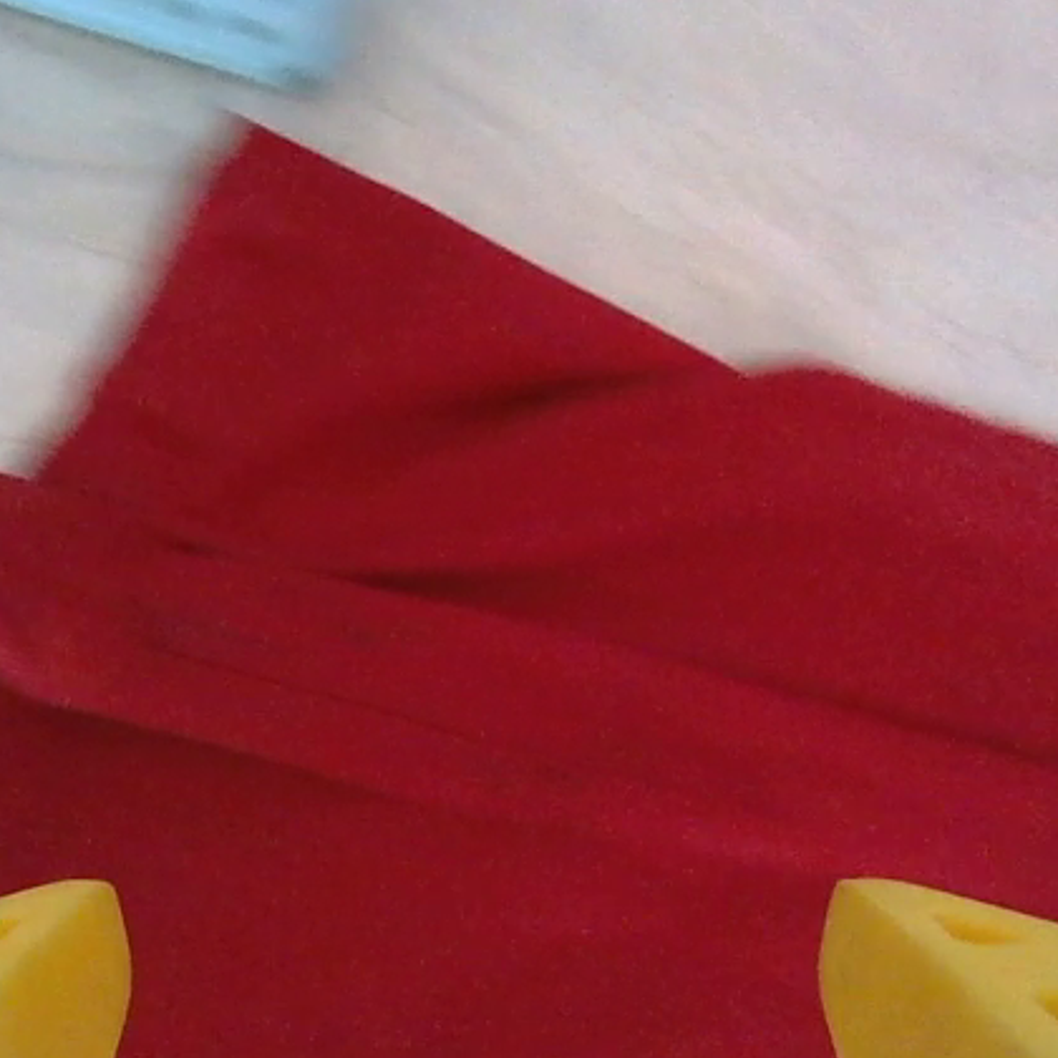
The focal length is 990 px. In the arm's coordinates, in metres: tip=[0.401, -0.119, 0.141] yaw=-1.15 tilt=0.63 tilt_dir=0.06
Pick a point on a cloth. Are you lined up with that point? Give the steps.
Cloth: pixel (636, 709)
Where the gripper would land if lowered straight down: (333, 800)
Offset right in the picture: about 0.067 m
Offset up in the picture: about 0.018 m
Picture right, in the arm's axes = (cos(yaw), sin(yaw)) = (cos(-1.15), sin(-1.15)) = (0.408, -0.913)
Picture up, in the arm's axes = (-sin(yaw), cos(yaw)) = (0.913, 0.408)
Move = offset right * picture right + offset up * picture up = 0.067 * (0.408, -0.913) + 0.018 * (0.913, 0.408) = (0.044, -0.054) m
New position = tip + move = (0.401, -0.119) + (0.044, -0.054) = (0.445, -0.173) m
Length of the move = sqrt(0.044^2 + (-0.054)^2) = 0.070 m
Lined up (within 0.02 m)? 0.070 >= 0.02, so no
